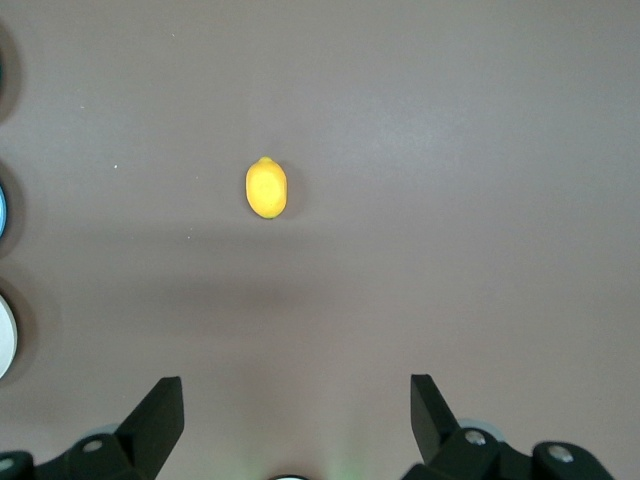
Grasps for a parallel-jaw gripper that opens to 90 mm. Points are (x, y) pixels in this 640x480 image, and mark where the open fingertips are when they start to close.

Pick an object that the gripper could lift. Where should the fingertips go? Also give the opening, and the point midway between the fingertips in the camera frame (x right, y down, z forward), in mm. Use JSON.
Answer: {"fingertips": [[242, 187], [294, 188]], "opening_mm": 80, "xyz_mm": [-82, -82, 591]}

